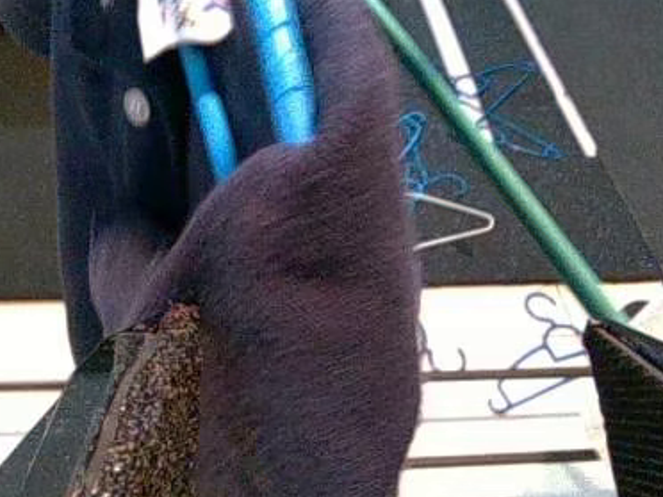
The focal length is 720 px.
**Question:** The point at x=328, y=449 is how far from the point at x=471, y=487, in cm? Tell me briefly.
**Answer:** Best guess: 80.2 cm.

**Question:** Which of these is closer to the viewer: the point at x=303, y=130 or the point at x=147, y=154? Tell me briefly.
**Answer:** the point at x=303, y=130

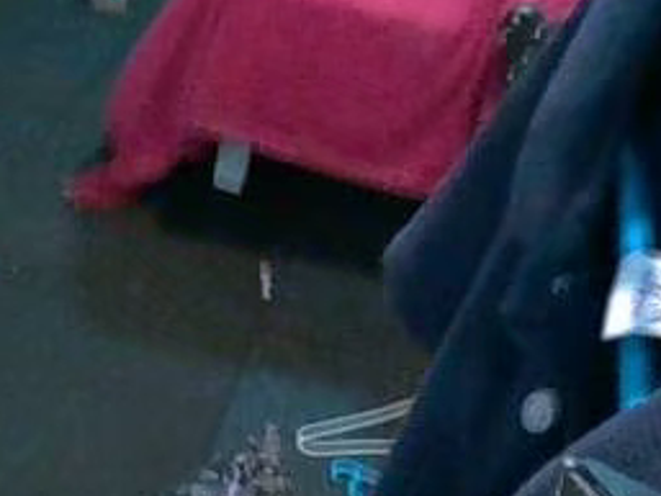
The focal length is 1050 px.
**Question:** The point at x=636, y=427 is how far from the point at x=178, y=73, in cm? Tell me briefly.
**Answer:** Best guess: 123.9 cm.

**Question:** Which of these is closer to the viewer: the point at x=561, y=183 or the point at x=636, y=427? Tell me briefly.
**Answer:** the point at x=636, y=427

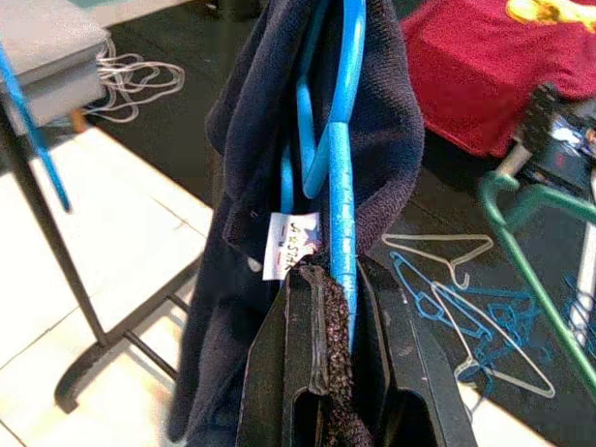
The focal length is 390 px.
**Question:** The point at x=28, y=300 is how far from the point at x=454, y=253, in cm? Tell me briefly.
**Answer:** Best guess: 105.1 cm.

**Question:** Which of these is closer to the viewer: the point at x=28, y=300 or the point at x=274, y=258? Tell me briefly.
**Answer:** the point at x=274, y=258

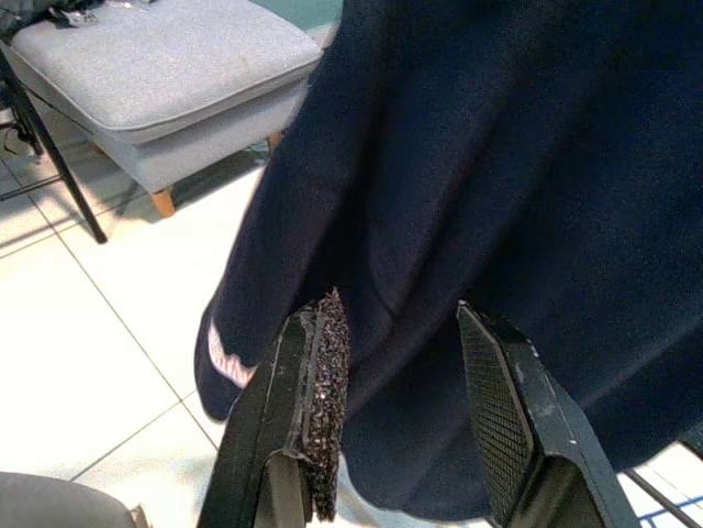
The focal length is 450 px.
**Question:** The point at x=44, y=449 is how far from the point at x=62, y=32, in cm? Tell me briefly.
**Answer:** Best guess: 80.2 cm.

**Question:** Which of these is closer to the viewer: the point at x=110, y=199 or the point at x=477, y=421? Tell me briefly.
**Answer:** the point at x=477, y=421

